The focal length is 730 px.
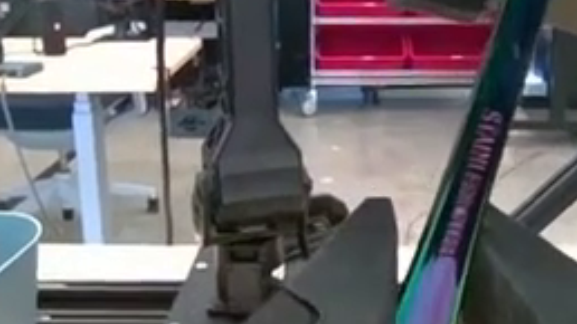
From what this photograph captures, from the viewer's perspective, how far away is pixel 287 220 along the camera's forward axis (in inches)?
23.07

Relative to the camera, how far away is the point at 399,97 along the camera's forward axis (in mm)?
4924

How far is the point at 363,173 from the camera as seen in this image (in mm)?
3560

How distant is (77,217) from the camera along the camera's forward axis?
9.692 ft

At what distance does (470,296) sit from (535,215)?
0.50 meters

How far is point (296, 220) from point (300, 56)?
3995mm

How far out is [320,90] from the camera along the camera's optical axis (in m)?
4.67

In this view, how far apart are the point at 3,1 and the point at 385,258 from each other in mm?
3197

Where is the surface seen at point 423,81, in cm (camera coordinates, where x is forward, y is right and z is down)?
(462.4, 88.4, -52.4)

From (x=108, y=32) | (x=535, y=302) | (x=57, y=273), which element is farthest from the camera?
(x=108, y=32)

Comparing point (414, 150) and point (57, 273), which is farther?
point (414, 150)

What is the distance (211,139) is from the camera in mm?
576

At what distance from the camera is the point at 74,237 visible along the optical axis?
2.83 m

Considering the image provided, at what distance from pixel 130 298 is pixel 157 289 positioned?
24 millimetres

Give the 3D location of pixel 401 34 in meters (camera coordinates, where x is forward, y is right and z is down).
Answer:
(4.578, 0.732, -0.822)

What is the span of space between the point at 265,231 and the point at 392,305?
1.697 ft

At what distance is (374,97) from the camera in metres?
4.86

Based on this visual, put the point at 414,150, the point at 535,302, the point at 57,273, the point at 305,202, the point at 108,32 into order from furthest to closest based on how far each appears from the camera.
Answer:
the point at 414,150 → the point at 108,32 → the point at 57,273 → the point at 305,202 → the point at 535,302

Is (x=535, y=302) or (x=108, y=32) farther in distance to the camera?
(x=108, y=32)

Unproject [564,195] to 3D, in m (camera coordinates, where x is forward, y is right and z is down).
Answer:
(0.553, 0.217, 0.026)

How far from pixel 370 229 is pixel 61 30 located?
2.44 metres

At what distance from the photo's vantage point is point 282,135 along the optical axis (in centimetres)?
55.6

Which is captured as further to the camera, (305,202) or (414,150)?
(414,150)
